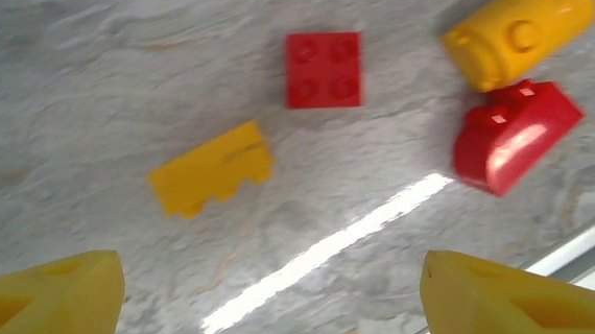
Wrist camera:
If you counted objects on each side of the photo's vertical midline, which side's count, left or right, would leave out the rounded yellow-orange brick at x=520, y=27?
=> Left
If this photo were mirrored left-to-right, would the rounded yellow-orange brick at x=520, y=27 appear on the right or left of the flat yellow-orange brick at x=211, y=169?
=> Left
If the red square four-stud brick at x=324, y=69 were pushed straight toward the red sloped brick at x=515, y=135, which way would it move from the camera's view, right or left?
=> Right
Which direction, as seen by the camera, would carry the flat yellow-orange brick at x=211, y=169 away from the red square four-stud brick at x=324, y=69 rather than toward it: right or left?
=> Left
